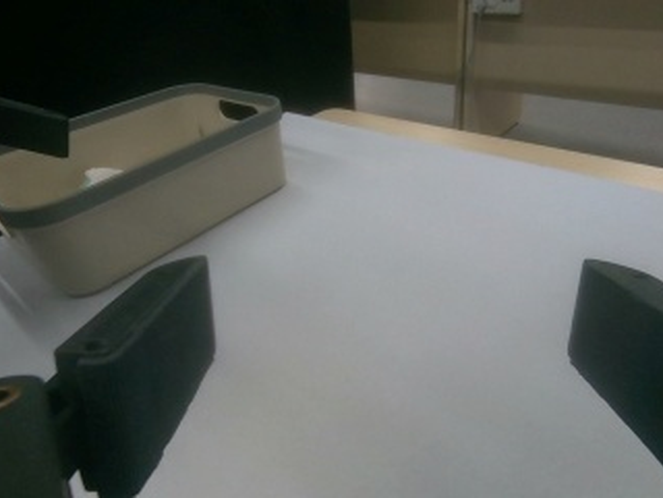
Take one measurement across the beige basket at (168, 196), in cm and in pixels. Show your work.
True span ≈ 24.8 cm
Edge pixels: (17, 239), (281, 109)
Span in pixels = √((281 − 17)² + (239 − 109)²) = 294 px
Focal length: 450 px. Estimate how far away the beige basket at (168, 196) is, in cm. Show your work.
Depth = focal length × true span / span in pixels = 450 × 24.8 / 294 = 38.0 cm
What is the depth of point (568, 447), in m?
0.227
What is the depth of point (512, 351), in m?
0.279
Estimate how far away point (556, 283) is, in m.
0.327
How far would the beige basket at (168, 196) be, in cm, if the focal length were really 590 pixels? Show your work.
Depth = focal length × true span / span in pixels = 590 × 24.8 / 294 = 49.8 cm
